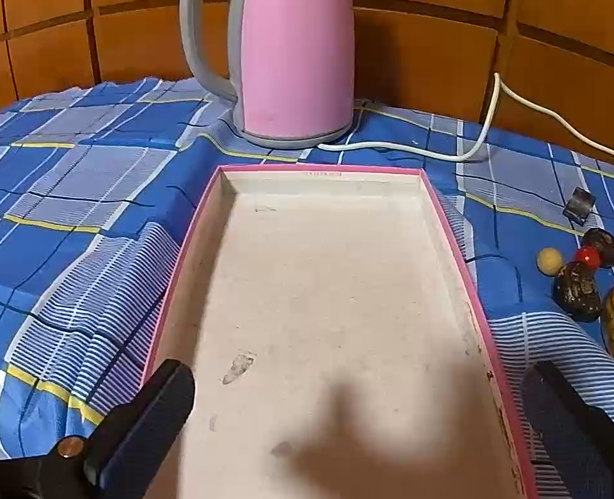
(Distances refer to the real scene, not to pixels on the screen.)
Q1. What's the length of the vector from the point at [440, 371] to the point at [338, 90]?
A1. 316 mm

Q2. How far is it from the point at [159, 323] over to the point at [194, 234]?
A2. 87 mm

Q3. Where along the depth axis is the point at [261, 449], counting from the camera?
A3. 186 mm

Q4. Check which of the point at [338, 90] and the point at [159, 323] is farther from the camera.
A4. The point at [338, 90]

Q5. The point at [551, 269] is how far from the camera?
A5. 280 mm

